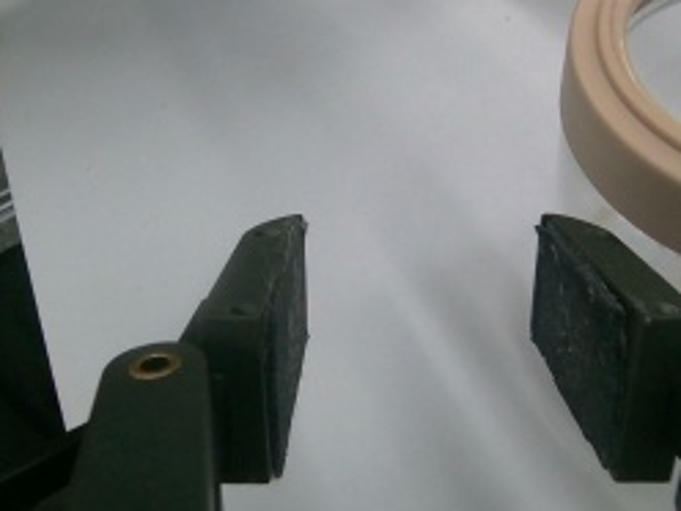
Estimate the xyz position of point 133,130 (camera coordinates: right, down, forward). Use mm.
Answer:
(-89, -54, 260)

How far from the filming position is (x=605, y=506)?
0.143 meters

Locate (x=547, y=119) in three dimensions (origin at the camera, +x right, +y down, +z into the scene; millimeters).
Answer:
(75, -49, 209)

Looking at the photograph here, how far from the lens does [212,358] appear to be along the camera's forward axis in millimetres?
76

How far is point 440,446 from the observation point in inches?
6.31

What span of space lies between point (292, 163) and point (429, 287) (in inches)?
3.02

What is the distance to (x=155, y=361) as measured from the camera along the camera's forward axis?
7.3cm

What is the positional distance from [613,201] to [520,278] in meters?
0.088

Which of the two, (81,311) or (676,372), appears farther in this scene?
(81,311)

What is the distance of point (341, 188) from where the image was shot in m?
0.215

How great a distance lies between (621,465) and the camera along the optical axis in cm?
7.4

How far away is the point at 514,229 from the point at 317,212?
6.9 cm

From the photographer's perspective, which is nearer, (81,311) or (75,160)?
(81,311)

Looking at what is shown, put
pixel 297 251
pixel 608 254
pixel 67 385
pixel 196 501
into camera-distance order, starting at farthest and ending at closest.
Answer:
pixel 67 385 → pixel 297 251 → pixel 608 254 → pixel 196 501

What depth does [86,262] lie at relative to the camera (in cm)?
22.7

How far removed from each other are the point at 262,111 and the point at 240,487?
0.481 feet

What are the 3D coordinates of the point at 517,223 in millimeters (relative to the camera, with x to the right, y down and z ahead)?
(57, -10, 190)

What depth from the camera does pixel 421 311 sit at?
182 millimetres

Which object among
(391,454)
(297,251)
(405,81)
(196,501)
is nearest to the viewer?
(196,501)

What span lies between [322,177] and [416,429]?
9.9cm

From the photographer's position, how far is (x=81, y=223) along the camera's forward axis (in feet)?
0.783

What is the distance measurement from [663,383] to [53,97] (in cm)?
29.2

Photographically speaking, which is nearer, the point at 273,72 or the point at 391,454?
the point at 391,454
